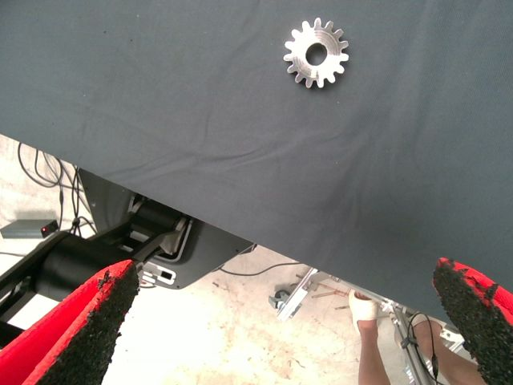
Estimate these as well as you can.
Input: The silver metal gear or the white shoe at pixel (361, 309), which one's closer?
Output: the silver metal gear
